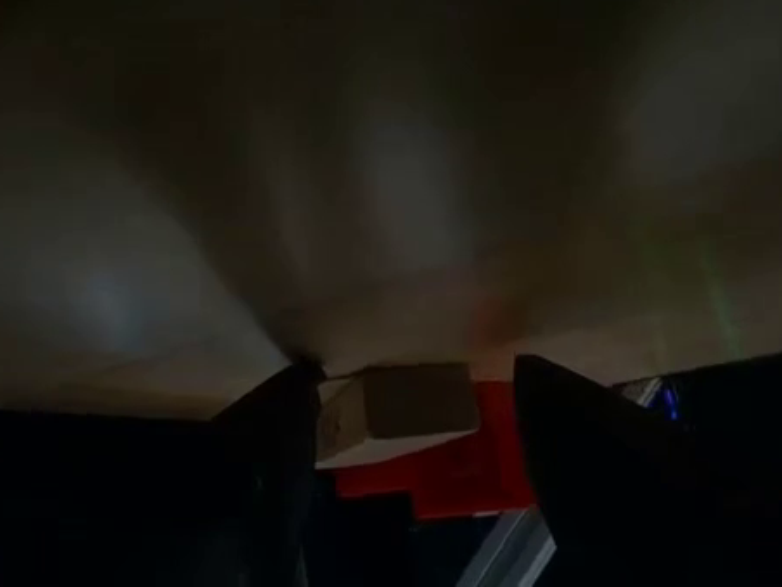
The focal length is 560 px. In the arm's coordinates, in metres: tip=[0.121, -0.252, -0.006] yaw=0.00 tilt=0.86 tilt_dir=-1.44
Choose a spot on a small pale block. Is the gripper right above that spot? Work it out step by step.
Small pale block: pixel (416, 404)
Going straight down, the gripper lands at: (415, 359)
Error right in the picture: about -0.001 m
Error up in the picture: about -0.006 m
Picture right, in the arm's axes = (cos(yaw), sin(yaw)) = (cos(0.00), sin(0.00)) = (1.000, 0.000)
Picture up, in the arm's axes = (-sin(yaw), cos(yaw)) = (0.000, 1.000)
Move = error right * picture right + error up * picture up = -0.001 * (1.000, 0.000) + (-0.006) * (0.000, 1.000) = (-0.001, -0.006) m
Target = tip + move = (0.121, -0.252) + (-0.001, -0.006) = (0.120, -0.258) m
Distance to move = sqrt((-0.001)^2 + (-0.006)^2) = 0.006 m
Lined up (within 0.02 m)? 0.006 < 0.02, so yes
